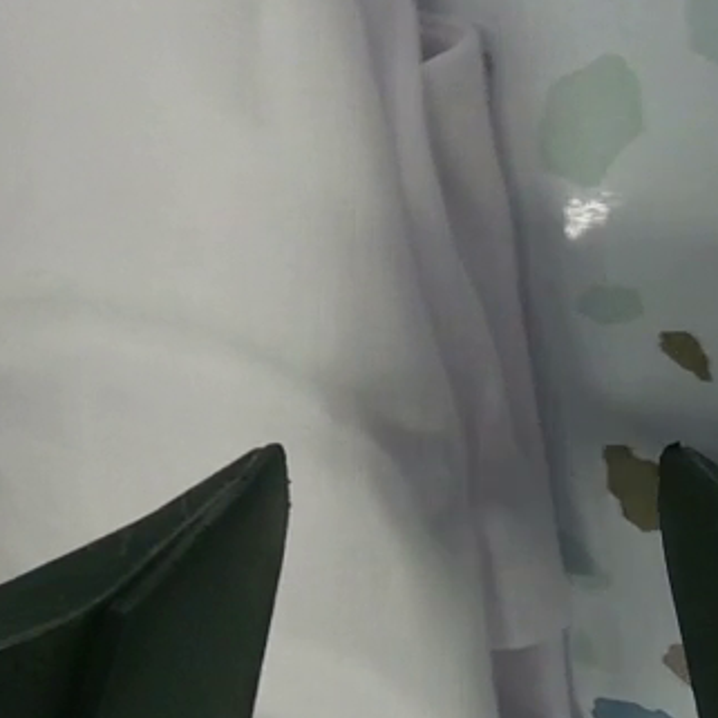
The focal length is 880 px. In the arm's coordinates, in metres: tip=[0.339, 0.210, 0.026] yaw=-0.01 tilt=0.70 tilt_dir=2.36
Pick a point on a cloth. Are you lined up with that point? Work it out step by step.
Cloth: at (63, 83)
Where the gripper would land if it went straight down: (508, 441)
Gap right in the image ≈ -0.105 m
Gap up in the image ≈ 0.058 m
Image right, in the arm's axes = (cos(yaw), sin(yaw)) = (cos(-0.01), sin(-0.01)) = (1.000, -0.010)
Image up, in the arm's axes = (-sin(yaw), cos(yaw)) = (0.010, 1.000)
Move = gap right · image right + gap up · image up = -0.105 · (1.000, -0.010) + 0.058 · (0.010, 1.000) = (-0.104, 0.059) m
New position = tip + move = (0.339, 0.210) + (-0.104, 0.059) = (0.235, 0.269) m
Length of the move = √((-0.104)² + 0.059²) = 0.120 m
Lined up (within 0.02 m)? 0.120 ≥ 0.02, so no
